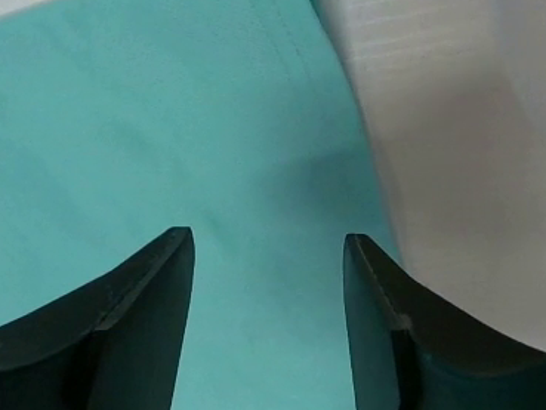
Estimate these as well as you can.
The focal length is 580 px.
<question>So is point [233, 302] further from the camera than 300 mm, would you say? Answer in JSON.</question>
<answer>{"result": false}</answer>
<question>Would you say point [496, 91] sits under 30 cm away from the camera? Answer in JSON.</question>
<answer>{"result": true}</answer>
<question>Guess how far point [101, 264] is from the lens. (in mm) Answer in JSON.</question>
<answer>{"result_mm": 242}</answer>
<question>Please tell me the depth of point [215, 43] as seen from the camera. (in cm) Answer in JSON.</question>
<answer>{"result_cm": 18.0}</answer>
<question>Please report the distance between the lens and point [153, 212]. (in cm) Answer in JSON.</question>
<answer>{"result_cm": 22.0}</answer>
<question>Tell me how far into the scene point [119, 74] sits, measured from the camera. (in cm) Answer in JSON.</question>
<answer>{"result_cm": 19.4}</answer>
